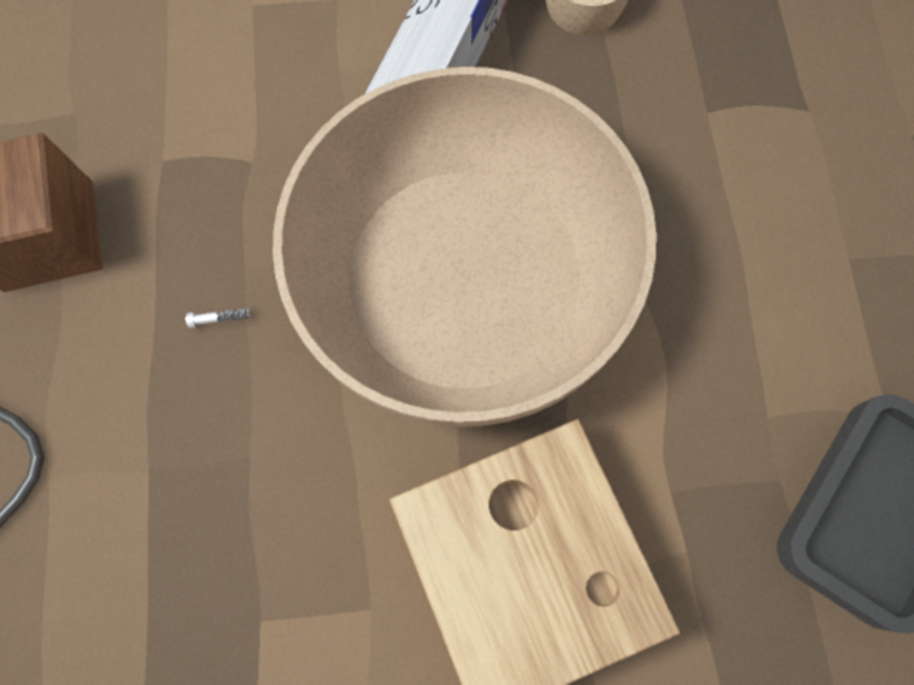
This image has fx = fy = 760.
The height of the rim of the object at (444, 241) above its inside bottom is 0.042m.
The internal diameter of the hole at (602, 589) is 0.011m.
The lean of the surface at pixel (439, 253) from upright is 90 deg.
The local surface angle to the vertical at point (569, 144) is 16 deg.
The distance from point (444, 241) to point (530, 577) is 0.131m.
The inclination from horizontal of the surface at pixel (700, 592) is 0 deg.
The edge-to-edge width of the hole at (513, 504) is 0.016m.
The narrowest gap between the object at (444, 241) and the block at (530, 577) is 0.008m.
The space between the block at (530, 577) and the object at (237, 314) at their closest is 0.092m.
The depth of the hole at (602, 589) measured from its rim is 0.007m.
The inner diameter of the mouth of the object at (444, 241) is 0.123m.
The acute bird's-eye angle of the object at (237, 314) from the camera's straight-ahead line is 87 deg.
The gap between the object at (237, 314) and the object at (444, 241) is 0.028m.
